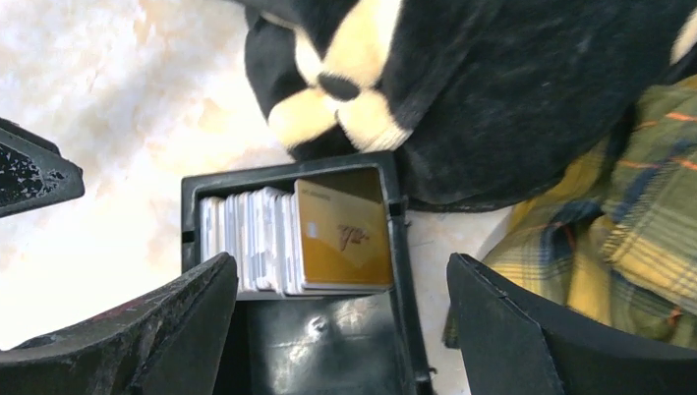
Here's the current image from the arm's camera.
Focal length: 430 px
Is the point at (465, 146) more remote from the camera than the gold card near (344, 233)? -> No
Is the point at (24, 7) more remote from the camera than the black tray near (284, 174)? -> Yes
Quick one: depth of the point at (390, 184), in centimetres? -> 22.5 cm
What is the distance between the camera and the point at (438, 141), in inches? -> 8.9 in
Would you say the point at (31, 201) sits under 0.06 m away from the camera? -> No
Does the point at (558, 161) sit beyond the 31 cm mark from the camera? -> No
